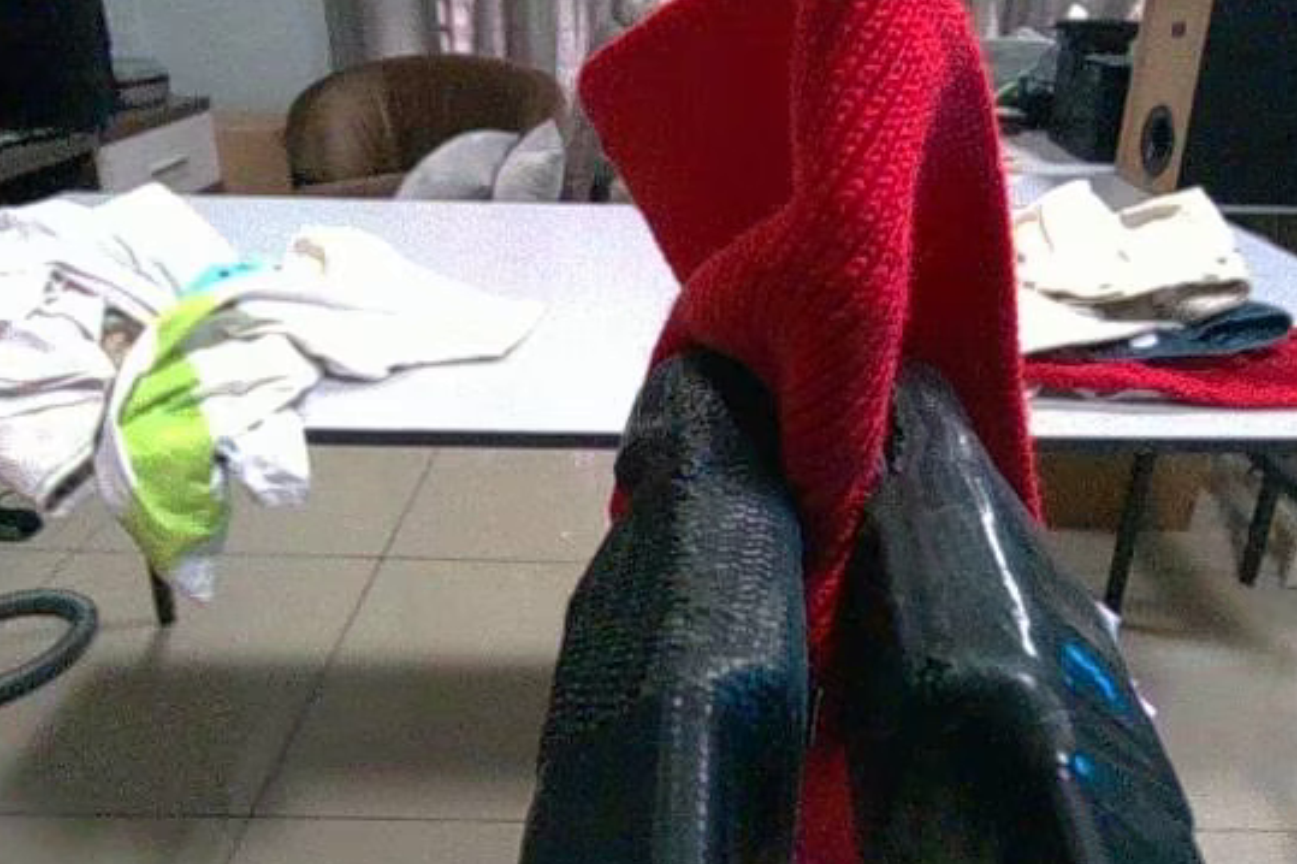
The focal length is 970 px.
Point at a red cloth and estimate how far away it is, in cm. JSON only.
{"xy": [809, 157], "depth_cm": 6.8}
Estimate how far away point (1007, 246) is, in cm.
8.8
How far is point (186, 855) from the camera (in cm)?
118.5
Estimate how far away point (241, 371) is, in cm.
76.6
